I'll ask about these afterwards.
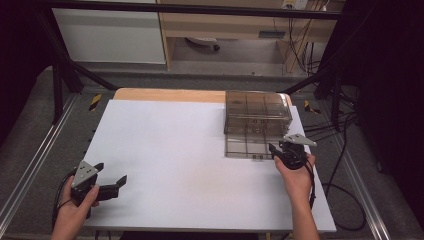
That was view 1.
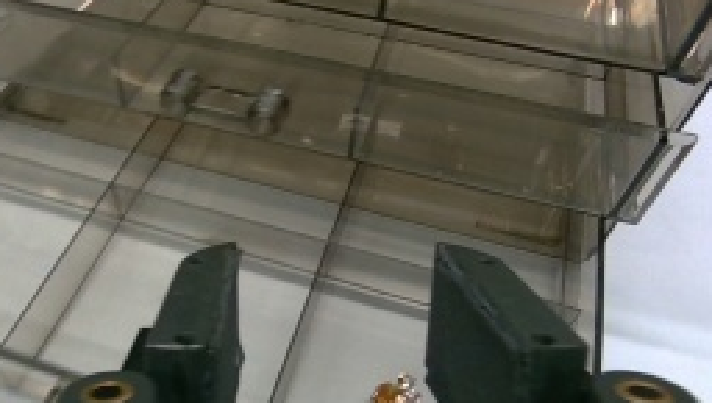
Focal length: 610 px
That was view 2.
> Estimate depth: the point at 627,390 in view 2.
about 0.071 m
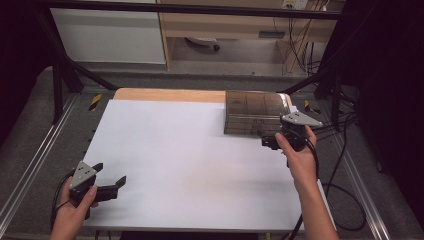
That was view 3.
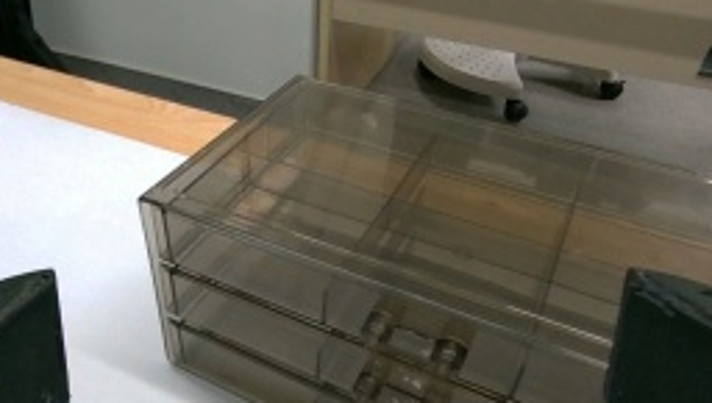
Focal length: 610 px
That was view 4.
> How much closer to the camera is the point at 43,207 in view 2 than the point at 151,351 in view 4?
0.095 m
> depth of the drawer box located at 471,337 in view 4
about 0.200 m
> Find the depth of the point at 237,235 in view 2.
about 0.200 m
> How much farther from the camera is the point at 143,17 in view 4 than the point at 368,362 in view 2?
1.415 m
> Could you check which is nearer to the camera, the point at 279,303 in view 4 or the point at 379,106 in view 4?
the point at 279,303 in view 4
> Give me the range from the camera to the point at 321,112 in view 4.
about 0.315 m
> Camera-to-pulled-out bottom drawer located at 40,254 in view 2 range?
about 0.186 m
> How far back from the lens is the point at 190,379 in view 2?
about 0.069 m
